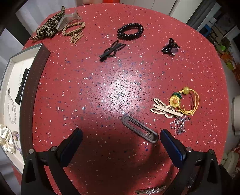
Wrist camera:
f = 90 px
**Question:** Distance from the grey oblong hair clip at pixel 139,130 to the red speckled table at pixel 120,89?
**Answer:** 2.5 in

**Question:** gripper aperture needed for the grey oblong hair clip at pixel 139,130?
**Answer:** 0.6 in

